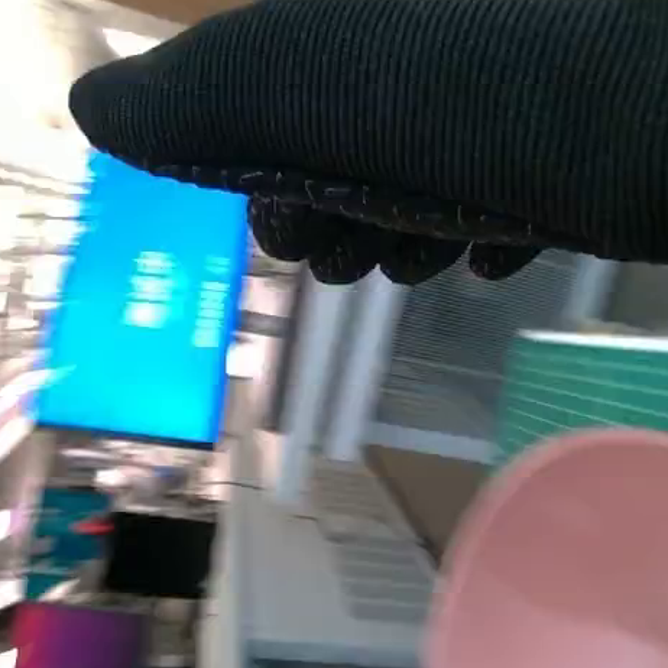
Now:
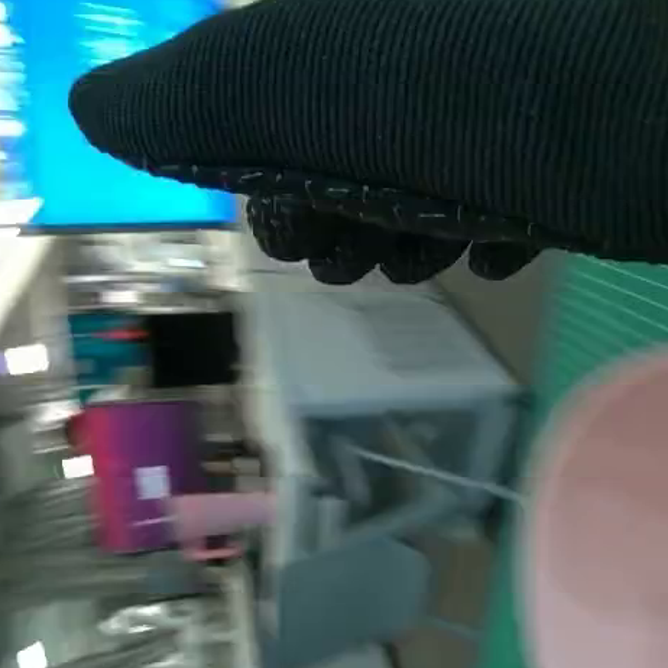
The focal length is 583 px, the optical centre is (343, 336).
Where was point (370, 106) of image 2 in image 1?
on the gripper
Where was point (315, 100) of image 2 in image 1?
on the gripper
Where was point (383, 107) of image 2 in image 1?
on the gripper
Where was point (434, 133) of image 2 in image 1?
on the gripper
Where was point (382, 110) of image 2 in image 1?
on the gripper
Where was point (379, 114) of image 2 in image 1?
on the gripper
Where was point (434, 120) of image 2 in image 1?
on the gripper
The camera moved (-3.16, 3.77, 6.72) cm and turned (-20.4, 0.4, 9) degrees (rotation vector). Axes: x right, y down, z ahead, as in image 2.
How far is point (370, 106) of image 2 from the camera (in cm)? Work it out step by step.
Match in image 1: it moves with the camera, so can't triangulate
Depth: about 6.0 cm
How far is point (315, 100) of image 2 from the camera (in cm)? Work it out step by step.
Match in image 1: it moves with the camera, so can't triangulate
Depth: about 6.2 cm
